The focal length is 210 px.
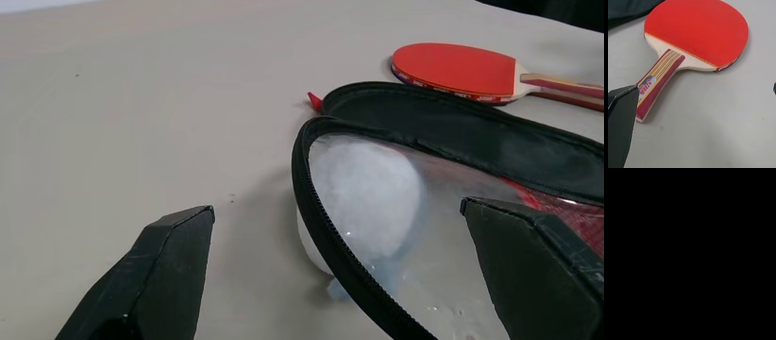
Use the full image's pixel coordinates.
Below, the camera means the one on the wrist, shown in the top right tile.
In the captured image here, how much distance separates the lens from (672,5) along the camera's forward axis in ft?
1.031

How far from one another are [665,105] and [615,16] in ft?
0.500

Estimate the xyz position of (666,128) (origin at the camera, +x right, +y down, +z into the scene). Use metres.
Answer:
(-0.026, 0.046, 0.214)

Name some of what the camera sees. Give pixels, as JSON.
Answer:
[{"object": "paddle", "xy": [696, 29]}]

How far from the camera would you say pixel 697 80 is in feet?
0.836

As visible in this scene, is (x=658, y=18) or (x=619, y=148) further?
(x=658, y=18)

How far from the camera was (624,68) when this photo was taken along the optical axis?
9.67 inches

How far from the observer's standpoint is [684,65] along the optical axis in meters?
0.249

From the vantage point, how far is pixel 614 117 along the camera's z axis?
0.072 meters

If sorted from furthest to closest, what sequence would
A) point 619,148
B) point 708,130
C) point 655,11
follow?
1. point 655,11
2. point 708,130
3. point 619,148

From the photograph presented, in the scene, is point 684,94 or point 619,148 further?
point 684,94

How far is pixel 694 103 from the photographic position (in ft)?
0.770

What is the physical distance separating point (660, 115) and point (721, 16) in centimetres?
18.7

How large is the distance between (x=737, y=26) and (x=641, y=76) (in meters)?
0.164

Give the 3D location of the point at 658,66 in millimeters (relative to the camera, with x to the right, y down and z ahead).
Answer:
(-38, -20, 231)

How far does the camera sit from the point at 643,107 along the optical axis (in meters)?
0.203

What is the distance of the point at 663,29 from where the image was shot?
278 mm

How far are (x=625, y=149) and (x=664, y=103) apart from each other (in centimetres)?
14.5
